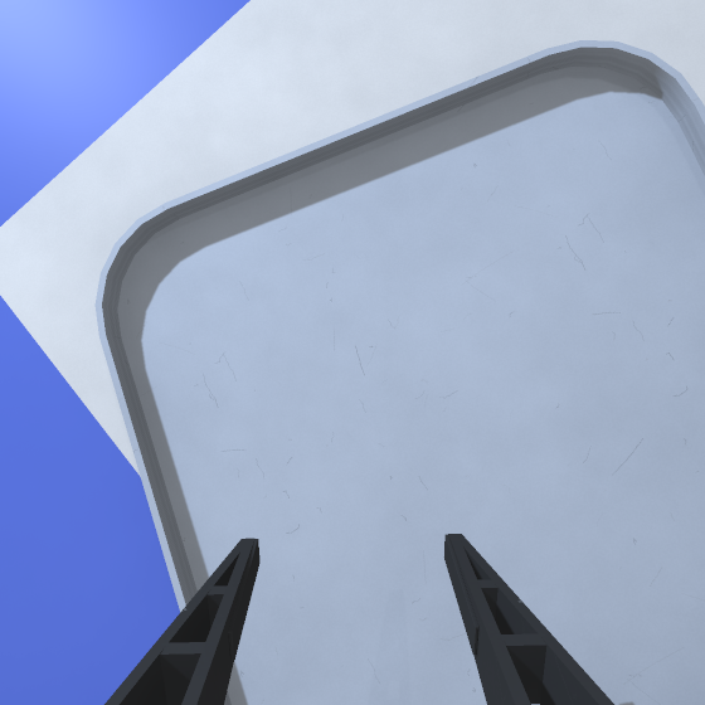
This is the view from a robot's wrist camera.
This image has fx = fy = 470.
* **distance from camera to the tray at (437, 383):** 7.8 inches
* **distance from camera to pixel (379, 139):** 8.3 inches
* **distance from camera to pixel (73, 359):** 8.6 inches
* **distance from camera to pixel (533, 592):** 7.3 inches
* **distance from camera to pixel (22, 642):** 8.2 inches
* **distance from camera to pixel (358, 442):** 7.8 inches
